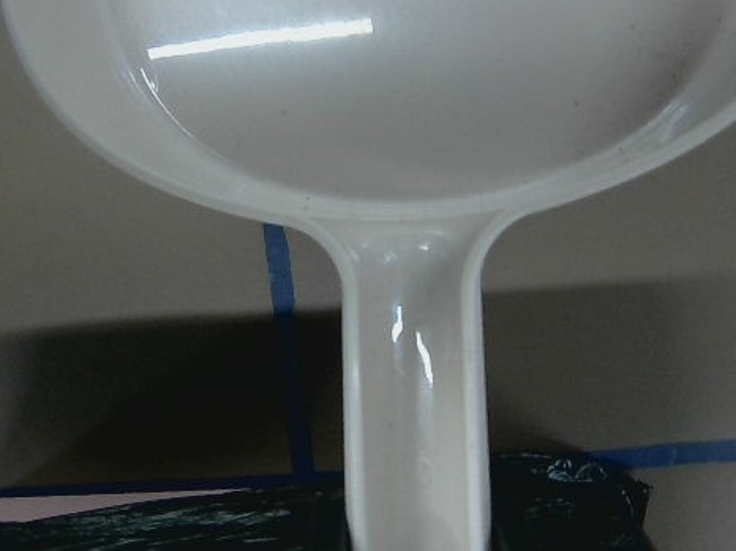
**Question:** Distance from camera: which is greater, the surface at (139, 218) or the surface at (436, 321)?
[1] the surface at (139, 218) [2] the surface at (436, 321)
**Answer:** [1] the surface at (139, 218)

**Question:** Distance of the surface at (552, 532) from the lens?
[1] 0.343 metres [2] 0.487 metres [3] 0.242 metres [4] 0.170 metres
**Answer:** [3] 0.242 metres

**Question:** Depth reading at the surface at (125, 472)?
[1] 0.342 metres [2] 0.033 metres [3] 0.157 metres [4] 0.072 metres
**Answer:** [1] 0.342 metres

